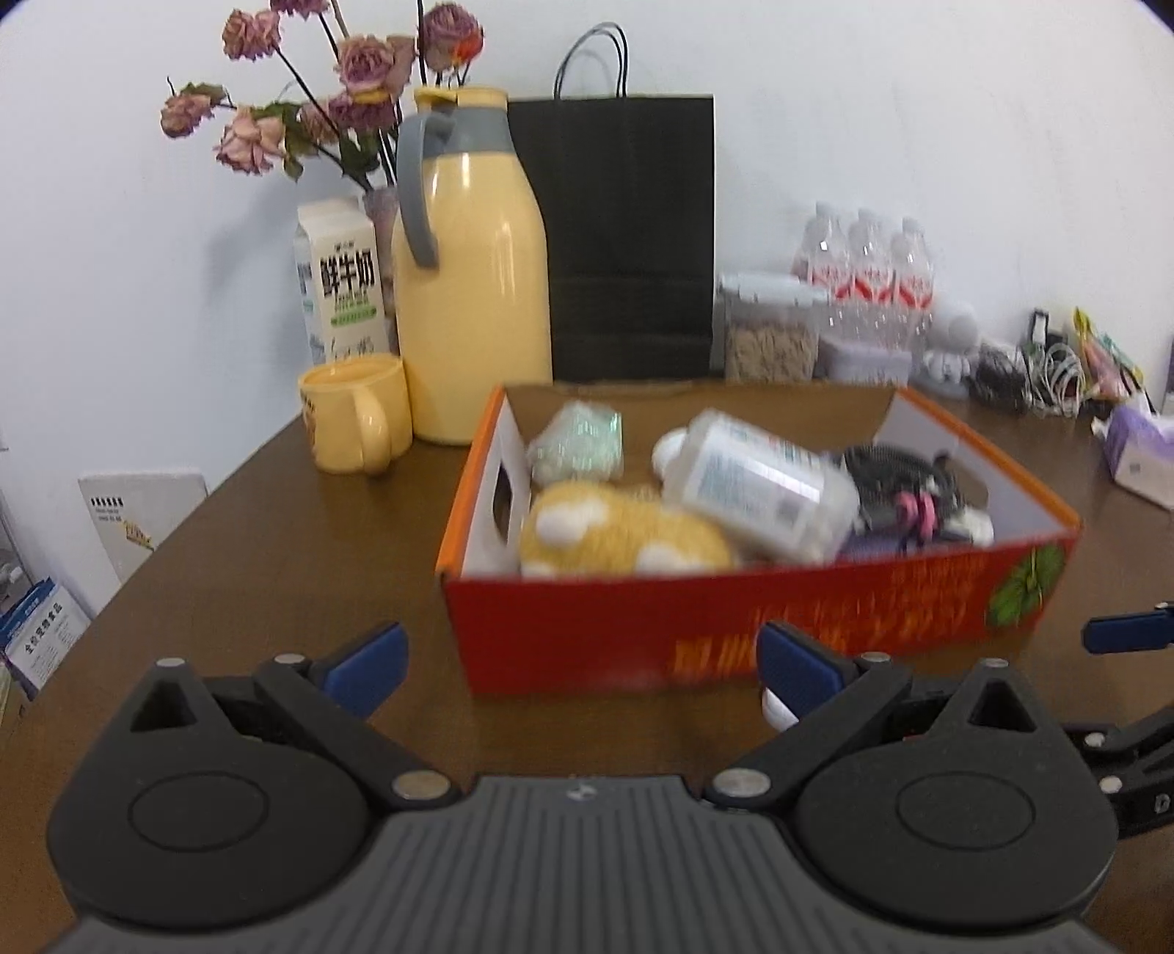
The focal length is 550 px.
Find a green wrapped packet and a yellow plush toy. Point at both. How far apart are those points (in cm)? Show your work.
Green wrapped packet: pixel (580, 443), depth ~ 34.8 cm
Yellow plush toy: pixel (617, 539), depth ~ 23.2 cm
Difference in the image plane ~ 5.3 cm
Depth difference = 34.8 - 23.2 = 11.6 cm
Total distance = sqrt(difference in the image plane**2 + depth difference**2) = sqrt(5.3**2 + 11.6**2) = 12.8 cm
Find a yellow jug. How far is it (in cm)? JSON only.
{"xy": [470, 278], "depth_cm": 40.7}
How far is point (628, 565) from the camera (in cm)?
22.5
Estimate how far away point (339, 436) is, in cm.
41.4
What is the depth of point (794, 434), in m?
0.416
